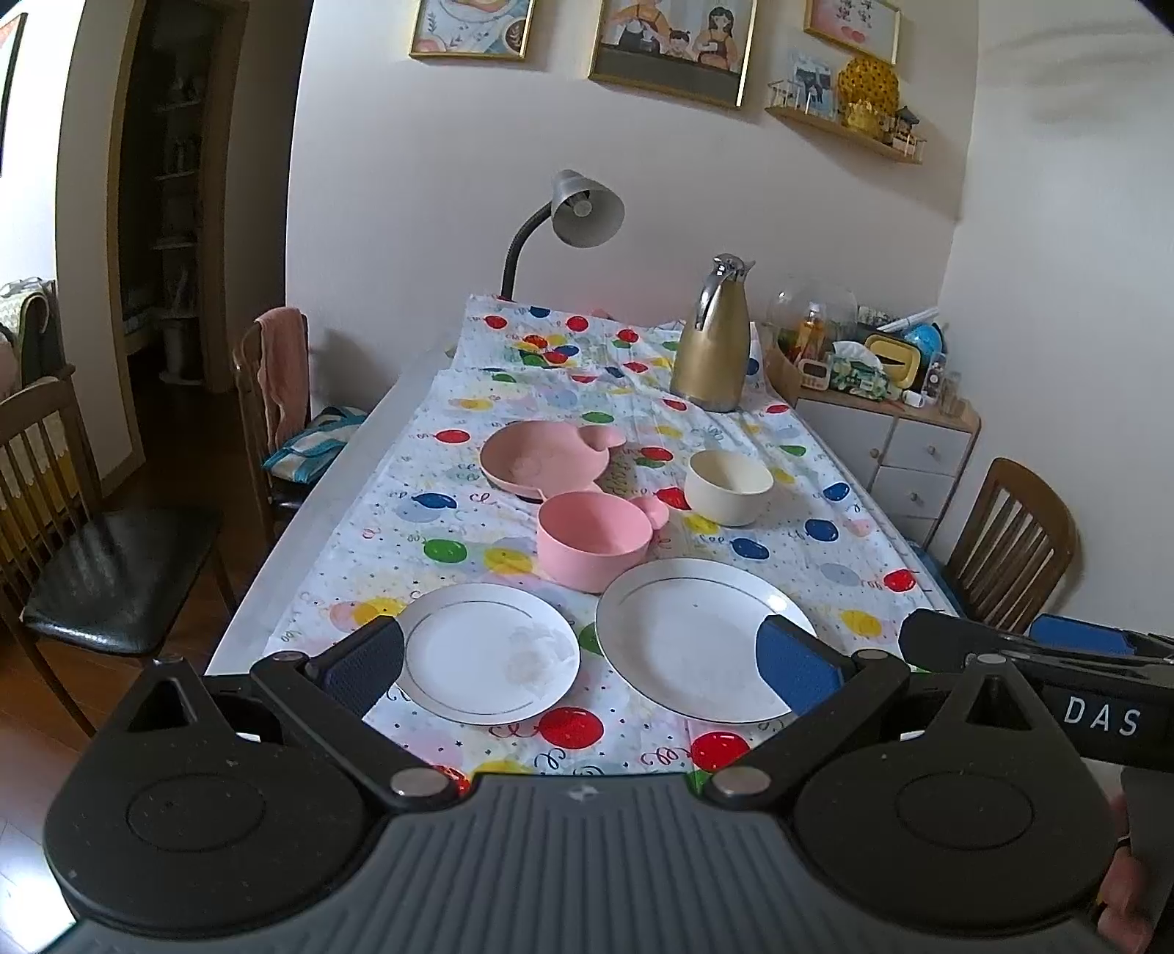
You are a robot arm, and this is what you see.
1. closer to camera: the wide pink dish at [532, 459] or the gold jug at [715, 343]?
the wide pink dish
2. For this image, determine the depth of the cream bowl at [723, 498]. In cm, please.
about 62.2 cm
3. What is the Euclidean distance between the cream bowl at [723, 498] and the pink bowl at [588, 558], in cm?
about 21.9 cm
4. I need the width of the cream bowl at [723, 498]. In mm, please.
about 100 mm
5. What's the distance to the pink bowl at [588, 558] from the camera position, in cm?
about 48.0 cm
